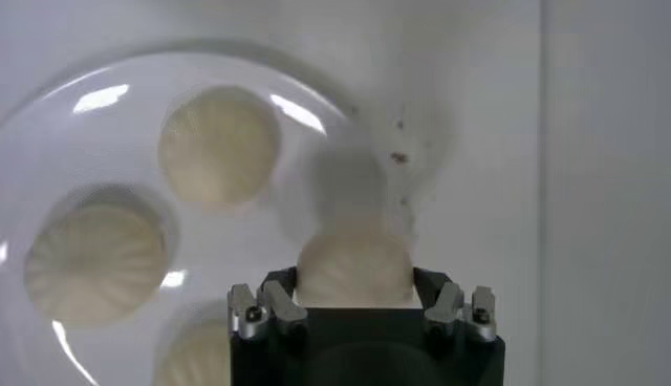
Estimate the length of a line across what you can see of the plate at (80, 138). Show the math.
Real size: about 21.8 cm
Opposite edges: (194, 52), (194, 320)
Apparent size = 320 - 52 = 268 px
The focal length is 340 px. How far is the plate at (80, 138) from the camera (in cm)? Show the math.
Depth = focal length * real size / apparent size = 340 * 21.8 / 268 = 27.7 cm
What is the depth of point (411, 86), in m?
0.33
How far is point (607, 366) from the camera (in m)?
0.33
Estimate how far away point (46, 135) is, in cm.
24.5
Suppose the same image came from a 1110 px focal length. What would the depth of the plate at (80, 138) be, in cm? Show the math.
Depth = focal length * real size / apparent size = 1110 * 21.8 / 268 = 90.3 cm
